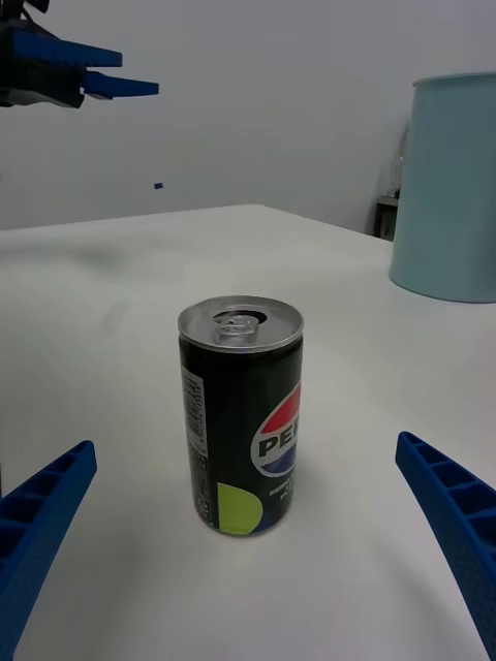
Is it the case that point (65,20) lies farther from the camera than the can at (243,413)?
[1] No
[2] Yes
2
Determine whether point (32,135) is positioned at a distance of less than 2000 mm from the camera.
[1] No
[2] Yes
2
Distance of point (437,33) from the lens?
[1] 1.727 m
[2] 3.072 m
1
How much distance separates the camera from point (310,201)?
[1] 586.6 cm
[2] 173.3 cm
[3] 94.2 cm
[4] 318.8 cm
2
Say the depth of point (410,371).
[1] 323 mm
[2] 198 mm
1
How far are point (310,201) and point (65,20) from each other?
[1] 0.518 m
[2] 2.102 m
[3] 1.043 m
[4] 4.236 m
3
